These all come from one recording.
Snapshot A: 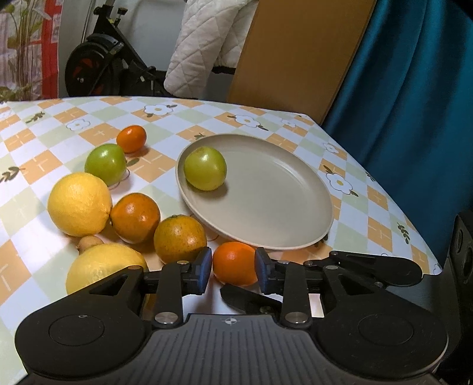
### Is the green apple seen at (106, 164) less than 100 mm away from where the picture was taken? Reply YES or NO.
NO.

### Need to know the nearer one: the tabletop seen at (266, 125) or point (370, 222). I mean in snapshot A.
Point (370, 222).

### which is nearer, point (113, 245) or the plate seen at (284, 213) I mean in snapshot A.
Point (113, 245).

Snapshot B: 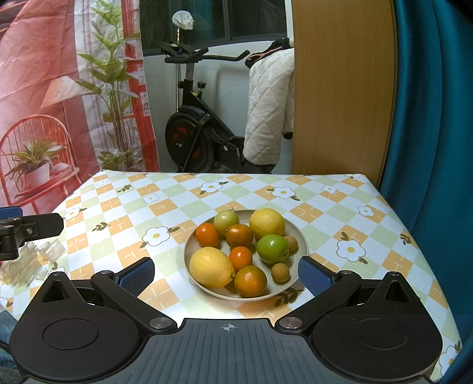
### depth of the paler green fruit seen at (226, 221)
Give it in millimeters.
Approximately 374 mm.

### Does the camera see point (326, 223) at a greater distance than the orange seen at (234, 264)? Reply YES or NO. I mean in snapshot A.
YES.

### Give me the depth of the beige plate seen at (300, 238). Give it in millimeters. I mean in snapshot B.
Approximately 350 mm.

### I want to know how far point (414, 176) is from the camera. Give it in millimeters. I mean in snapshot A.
Approximately 400 mm.

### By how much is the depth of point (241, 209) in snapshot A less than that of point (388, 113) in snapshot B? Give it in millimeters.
203 mm.

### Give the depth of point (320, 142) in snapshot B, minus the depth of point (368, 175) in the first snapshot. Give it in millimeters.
194 mm.

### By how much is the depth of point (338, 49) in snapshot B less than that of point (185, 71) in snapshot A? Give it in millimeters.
251 mm.

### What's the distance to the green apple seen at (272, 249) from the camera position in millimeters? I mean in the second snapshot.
Approximately 314 mm.

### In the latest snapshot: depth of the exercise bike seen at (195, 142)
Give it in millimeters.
Approximately 1373 mm.

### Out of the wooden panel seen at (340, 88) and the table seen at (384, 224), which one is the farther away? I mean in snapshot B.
The wooden panel.

